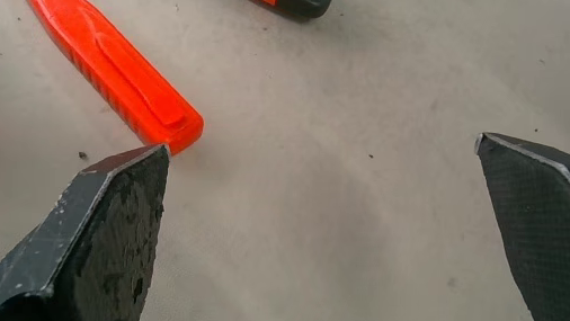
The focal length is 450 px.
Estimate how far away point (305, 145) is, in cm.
14.9
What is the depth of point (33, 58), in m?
0.137
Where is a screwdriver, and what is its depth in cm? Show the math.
Pixel: (134, 88)
Opposite edges: (61, 48), (99, 12)
Apparent size = sqrt((99 - 61)**2 + (48 - 12)**2) = 52 px
Real size ~ 1.7 cm
Depth = focal length * real size / apparent size = 450 * 1.7 / 52 = 14.7 cm
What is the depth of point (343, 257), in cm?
13.3
